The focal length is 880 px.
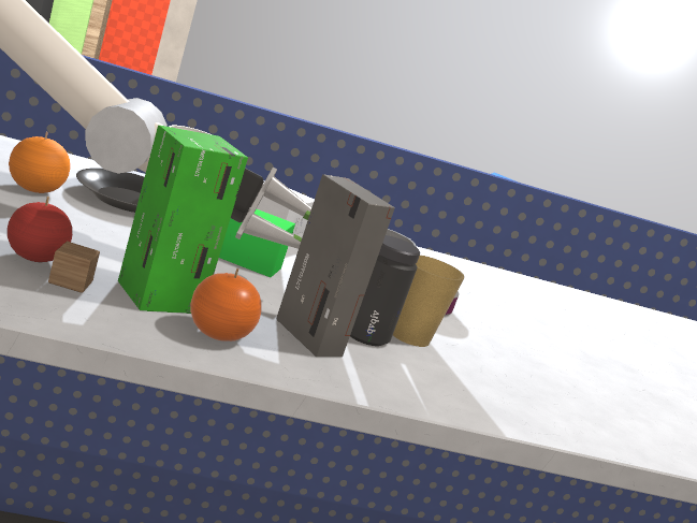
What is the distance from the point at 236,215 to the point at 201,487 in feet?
3.410

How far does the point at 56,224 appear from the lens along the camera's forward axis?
936mm

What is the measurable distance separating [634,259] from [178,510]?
1.115 meters

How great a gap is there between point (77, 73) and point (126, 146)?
98mm

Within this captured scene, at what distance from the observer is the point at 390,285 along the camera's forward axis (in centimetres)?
101.7

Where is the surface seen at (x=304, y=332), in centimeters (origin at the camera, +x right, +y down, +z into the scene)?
(-4.9, 7.9, 98.2)

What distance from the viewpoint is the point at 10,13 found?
96.6 cm

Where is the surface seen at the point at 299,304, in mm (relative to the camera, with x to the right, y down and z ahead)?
(-56, 48, 993)

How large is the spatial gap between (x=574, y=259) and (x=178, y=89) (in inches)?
34.42

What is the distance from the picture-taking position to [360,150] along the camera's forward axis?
1.700 m

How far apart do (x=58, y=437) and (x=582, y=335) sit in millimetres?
1088

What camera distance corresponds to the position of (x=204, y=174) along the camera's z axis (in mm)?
900

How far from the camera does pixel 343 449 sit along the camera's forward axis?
1925 mm

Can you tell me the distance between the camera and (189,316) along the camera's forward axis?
3.138ft

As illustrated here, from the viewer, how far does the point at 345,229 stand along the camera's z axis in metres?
0.938

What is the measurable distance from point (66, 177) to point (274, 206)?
0.311m

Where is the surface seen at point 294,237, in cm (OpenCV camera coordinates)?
(-6.3, -2.8, 103.7)

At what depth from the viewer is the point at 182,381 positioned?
848mm
